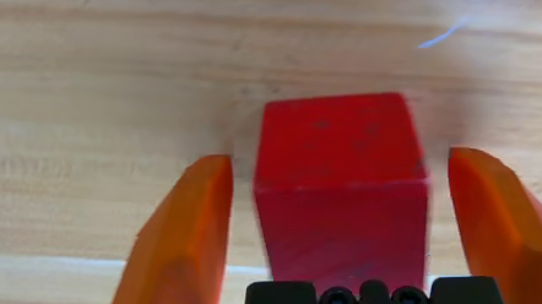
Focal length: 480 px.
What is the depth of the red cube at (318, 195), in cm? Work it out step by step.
Real size ≈ 3.9 cm
Opposite edges: (256, 200), (428, 187)
Size in the image = √((428 − 256)² + (200 − 187)²) = 172 px
Depth = focal length × real size ÷ size in the image = 480 × 3.9 ÷ 172 = 10.9 cm
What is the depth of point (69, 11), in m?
0.125
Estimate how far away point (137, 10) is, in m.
0.125
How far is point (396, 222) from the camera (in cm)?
11.2
